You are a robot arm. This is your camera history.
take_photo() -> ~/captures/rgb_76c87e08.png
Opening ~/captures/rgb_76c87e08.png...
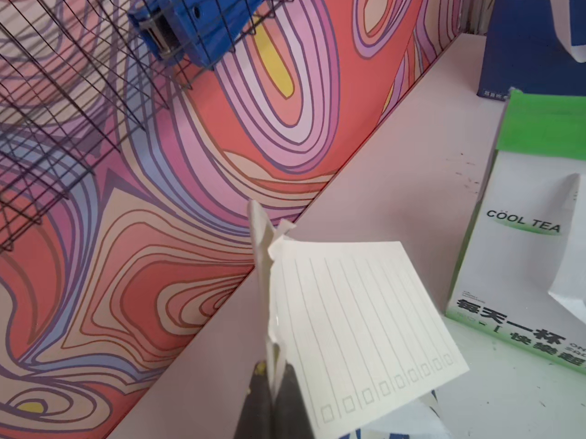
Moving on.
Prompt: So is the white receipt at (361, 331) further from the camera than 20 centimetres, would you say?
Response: no

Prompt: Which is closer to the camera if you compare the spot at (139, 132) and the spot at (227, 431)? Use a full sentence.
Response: From the camera's viewpoint, the closer of the spot at (139, 132) and the spot at (227, 431) is the spot at (139, 132).

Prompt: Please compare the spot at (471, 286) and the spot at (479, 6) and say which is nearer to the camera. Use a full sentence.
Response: Between the spot at (479, 6) and the spot at (471, 286), the nearer to the camera turns out to be the spot at (471, 286).

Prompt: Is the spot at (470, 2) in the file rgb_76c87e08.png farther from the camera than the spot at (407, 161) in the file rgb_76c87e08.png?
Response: yes

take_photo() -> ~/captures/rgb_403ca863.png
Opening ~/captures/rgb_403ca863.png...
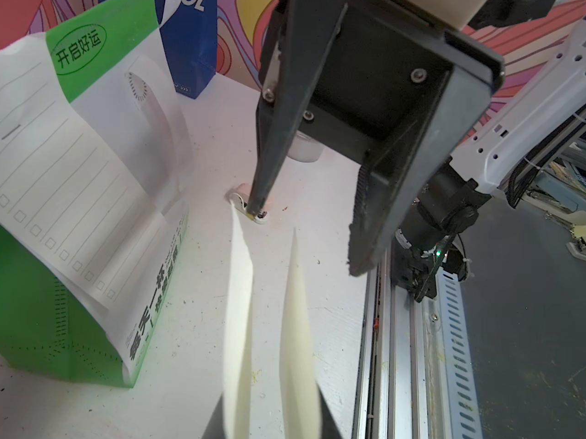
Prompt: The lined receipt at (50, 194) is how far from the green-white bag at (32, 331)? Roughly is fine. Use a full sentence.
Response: Taking depth into account, the green-white bag at (32, 331) and the lined receipt at (50, 194) are 13 centimetres apart.

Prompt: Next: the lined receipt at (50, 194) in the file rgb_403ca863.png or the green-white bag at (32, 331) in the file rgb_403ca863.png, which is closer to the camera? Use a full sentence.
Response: For the lined receipt at (50, 194) in the file rgb_403ca863.png versus the green-white bag at (32, 331) in the file rgb_403ca863.png, closer to the camera is the lined receipt.

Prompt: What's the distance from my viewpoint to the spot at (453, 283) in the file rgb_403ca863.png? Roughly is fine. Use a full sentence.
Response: The camera's distance to the spot at (453, 283) in the file rgb_403ca863.png comes out to 53 centimetres.

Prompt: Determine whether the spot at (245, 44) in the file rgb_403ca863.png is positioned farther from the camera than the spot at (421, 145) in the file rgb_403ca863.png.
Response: yes

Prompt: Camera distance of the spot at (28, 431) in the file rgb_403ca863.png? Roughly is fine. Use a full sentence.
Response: The camera sees the spot at (28, 431) in the file rgb_403ca863.png at a depth of 25 centimetres.

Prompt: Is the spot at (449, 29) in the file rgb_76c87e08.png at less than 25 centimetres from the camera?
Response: no

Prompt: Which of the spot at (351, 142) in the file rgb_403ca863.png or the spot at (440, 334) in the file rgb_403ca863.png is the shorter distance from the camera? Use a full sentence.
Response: Between the spot at (351, 142) in the file rgb_403ca863.png and the spot at (440, 334) in the file rgb_403ca863.png, the one more in the foreground is the spot at (351, 142) in the file rgb_403ca863.png.

